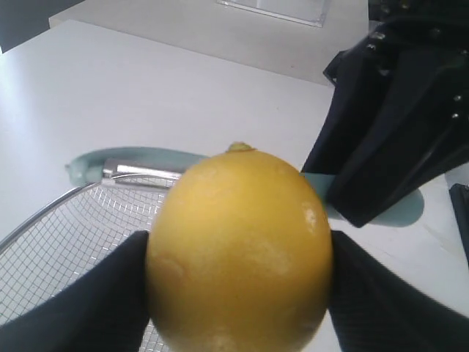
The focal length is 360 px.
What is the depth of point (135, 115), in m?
0.57
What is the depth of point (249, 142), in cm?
54.1
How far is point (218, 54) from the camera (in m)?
0.80
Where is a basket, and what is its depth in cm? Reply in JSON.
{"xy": [45, 256], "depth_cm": 35.1}
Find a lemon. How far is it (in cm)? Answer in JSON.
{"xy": [239, 249], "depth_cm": 8.9}
